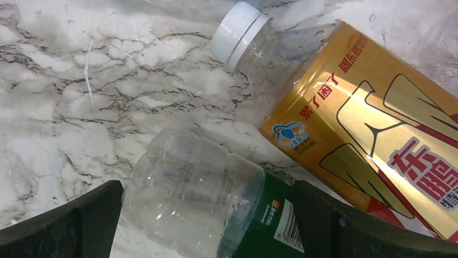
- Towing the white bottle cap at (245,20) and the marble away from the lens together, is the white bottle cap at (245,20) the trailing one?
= yes
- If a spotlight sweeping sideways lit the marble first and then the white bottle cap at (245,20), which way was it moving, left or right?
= right
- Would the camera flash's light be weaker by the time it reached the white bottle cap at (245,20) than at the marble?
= no
